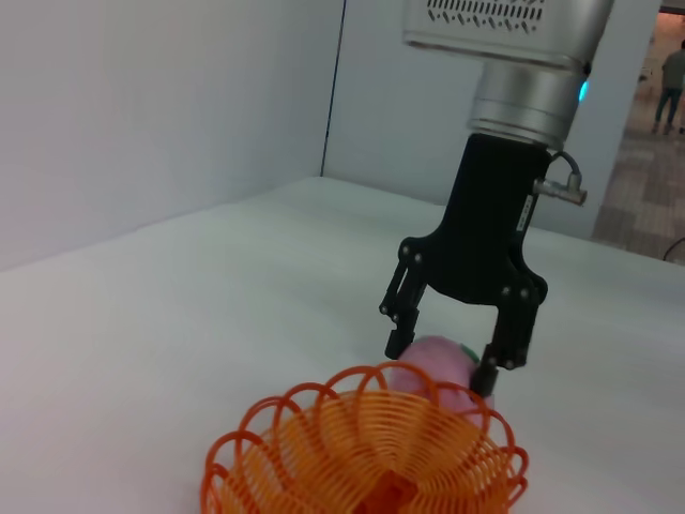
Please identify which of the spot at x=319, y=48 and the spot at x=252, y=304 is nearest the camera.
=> the spot at x=252, y=304
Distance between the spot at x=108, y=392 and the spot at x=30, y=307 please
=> approx. 12.5 cm
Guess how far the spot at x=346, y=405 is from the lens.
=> approx. 33.6 cm
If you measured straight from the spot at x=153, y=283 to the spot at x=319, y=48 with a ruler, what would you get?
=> approx. 42.3 cm
